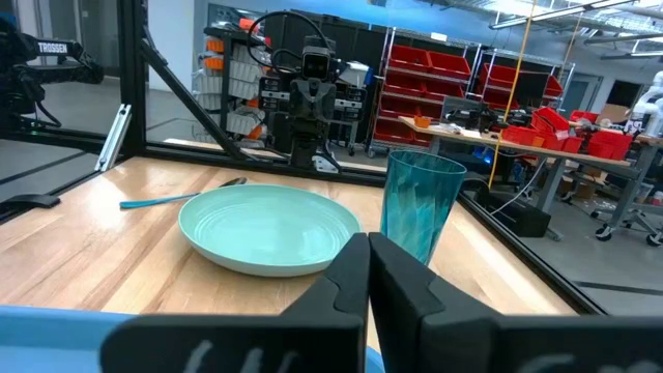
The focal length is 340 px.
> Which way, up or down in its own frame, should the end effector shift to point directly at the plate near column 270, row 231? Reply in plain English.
It's down in the gripper's frame.
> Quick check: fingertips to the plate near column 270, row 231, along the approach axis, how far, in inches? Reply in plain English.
Approx. 13.2 in.
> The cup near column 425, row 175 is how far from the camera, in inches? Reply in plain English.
It's roughly 13.5 in from the lens.
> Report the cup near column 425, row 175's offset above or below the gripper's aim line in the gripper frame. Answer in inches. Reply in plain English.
The gripper should go 2.1 in down.
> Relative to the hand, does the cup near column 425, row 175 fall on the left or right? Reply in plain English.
That's right.
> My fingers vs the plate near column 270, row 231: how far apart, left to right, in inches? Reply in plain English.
I'd say 4.0 in to the left.
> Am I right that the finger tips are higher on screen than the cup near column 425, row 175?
No.
